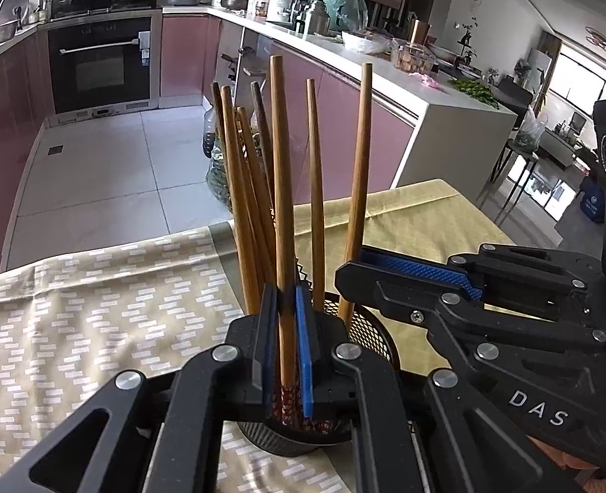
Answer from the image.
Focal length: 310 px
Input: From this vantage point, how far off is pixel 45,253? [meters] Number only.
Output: 1.014
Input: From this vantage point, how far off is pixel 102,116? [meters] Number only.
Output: 1.820
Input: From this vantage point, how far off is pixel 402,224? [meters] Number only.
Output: 0.406
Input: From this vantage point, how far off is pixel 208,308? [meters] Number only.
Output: 0.266
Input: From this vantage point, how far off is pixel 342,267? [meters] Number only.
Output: 0.130
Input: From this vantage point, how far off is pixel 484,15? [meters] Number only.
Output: 3.268
